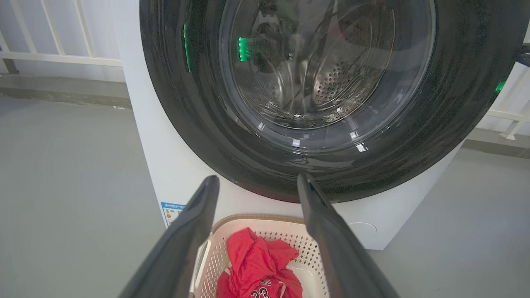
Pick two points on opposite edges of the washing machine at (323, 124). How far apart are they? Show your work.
True size ~ 51.0 cm
Endpoints: (137, 124), (475, 124)
Apparent size = 475 - 137 = 338 px
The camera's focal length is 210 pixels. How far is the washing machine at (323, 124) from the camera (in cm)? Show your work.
Depth = focal length * true size / apparent size = 210 * 51.0 / 338 = 31.7 cm
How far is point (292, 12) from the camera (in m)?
0.277
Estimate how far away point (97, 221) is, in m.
0.545
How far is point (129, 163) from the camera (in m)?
0.754
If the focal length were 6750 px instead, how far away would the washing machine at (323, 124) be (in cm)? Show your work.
Depth = focal length * true size / apparent size = 6750 * 51.0 / 338 = 1018.5 cm
